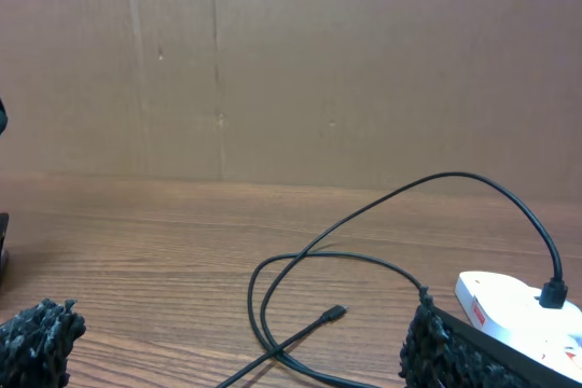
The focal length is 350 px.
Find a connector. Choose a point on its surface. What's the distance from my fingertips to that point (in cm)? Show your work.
Where the fingertips would meet: pixel (241, 320), depth: about 9.5 cm
Connector: pixel (553, 295), depth: about 26.3 cm
Forward = object depth - fingertip depth = 26.3 - 9.5 = 16.8 cm
Right of the fingertips: about 23.6 cm
Down from the fingertips: about 4.4 cm
Distance = sqrt(forward^2 + right^2 + down^2) = sqrt(16.8^2 + 23.6^2 + 4.4^2) = 29.3 cm
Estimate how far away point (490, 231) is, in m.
0.474
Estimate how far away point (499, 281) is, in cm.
34.3
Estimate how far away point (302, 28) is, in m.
0.534
